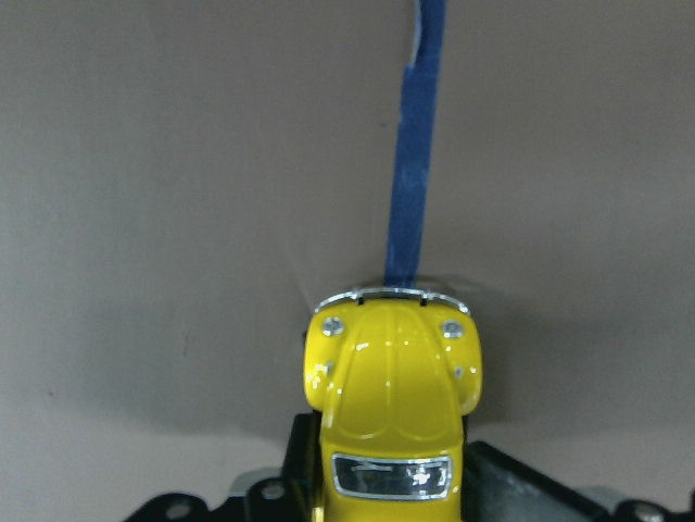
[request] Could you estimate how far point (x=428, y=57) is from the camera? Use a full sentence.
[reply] The z-distance from the camera to point (x=428, y=57) is 0.14 meters.
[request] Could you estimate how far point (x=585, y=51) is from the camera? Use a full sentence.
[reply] The z-distance from the camera to point (x=585, y=51) is 0.14 meters.
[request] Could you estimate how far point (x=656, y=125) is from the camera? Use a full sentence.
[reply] The z-distance from the camera to point (x=656, y=125) is 0.15 meters.
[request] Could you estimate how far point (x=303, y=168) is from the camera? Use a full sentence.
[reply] The z-distance from the camera to point (x=303, y=168) is 0.14 meters.
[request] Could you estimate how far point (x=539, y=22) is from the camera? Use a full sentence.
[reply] The z-distance from the camera to point (x=539, y=22) is 0.14 meters.
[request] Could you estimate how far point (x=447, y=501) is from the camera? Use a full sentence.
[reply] The z-distance from the camera to point (x=447, y=501) is 0.11 meters.
